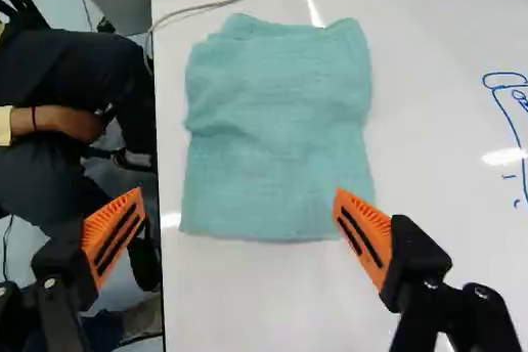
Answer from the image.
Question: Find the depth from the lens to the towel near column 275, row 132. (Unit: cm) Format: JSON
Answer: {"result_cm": 21.1}

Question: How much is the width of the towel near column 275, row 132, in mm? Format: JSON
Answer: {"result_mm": 163}

